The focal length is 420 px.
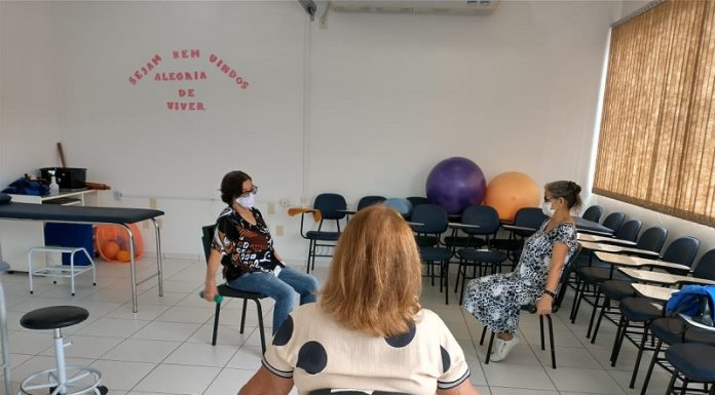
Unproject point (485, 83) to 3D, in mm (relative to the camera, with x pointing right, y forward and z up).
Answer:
(1467, 4855, 1308)

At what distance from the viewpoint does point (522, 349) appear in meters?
3.18

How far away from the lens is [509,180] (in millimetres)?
4641

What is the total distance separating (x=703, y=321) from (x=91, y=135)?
610 cm

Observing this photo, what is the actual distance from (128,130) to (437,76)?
12.5 ft

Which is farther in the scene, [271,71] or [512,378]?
[271,71]

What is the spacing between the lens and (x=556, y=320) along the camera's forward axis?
3.75 metres

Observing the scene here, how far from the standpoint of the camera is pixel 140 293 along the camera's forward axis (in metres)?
4.05

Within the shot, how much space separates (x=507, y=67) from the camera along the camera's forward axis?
15.8ft

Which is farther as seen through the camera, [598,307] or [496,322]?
[598,307]

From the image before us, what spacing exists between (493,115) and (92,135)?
490cm

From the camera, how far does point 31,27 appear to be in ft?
16.1

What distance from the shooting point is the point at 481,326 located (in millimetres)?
3578

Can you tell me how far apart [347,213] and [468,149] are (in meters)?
1.61

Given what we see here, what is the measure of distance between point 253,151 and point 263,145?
0.15 meters

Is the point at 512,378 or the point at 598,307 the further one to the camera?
the point at 598,307

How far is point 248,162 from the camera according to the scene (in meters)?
5.14

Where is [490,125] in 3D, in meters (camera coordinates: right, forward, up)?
(1.54, 4.91, 0.83)

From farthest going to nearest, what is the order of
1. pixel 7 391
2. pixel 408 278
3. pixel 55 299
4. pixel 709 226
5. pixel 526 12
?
pixel 526 12
pixel 55 299
pixel 709 226
pixel 7 391
pixel 408 278

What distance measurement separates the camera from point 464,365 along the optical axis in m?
1.16

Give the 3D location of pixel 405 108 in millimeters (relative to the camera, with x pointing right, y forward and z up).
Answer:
(558, 4941, 1043)

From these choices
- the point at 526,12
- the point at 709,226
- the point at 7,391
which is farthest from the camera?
the point at 526,12

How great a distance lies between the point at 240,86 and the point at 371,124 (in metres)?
1.62
